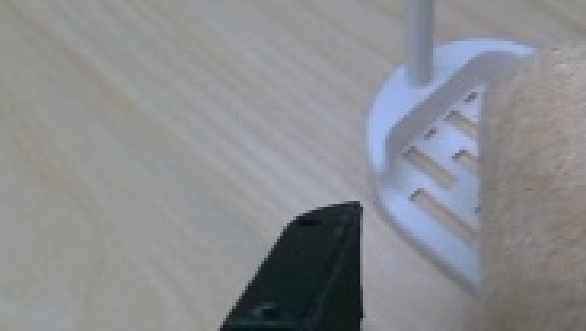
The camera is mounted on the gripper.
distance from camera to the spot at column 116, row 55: 235 millimetres.
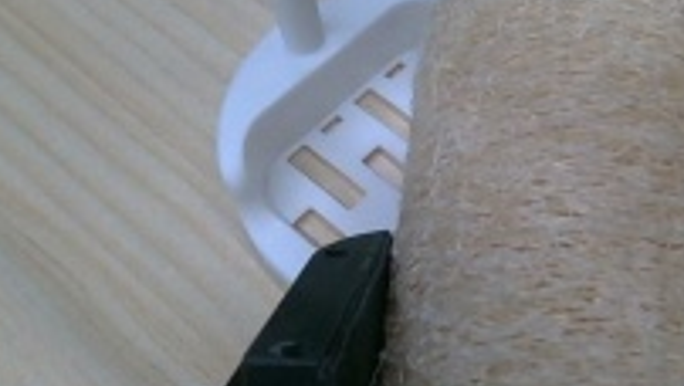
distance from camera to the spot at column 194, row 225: 145 millimetres.
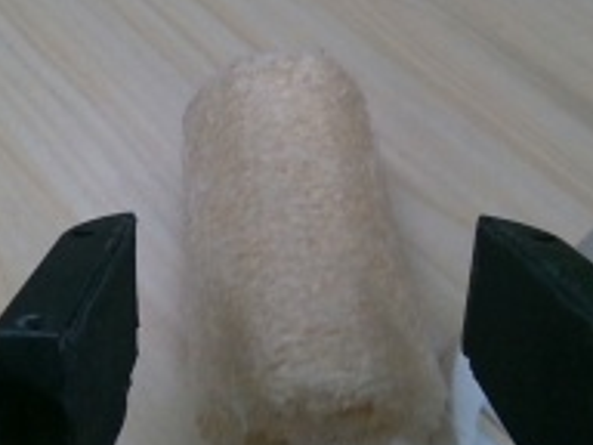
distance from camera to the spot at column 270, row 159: 127 millimetres.
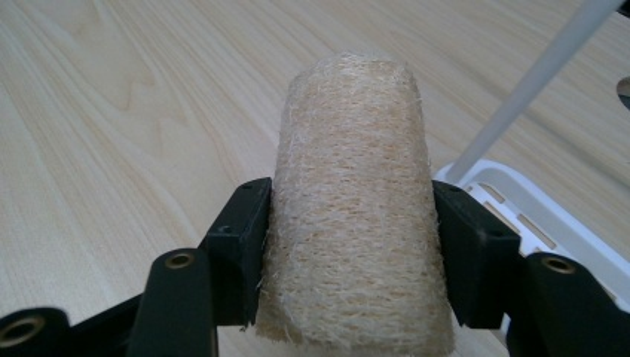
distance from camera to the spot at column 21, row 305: 136 millimetres.
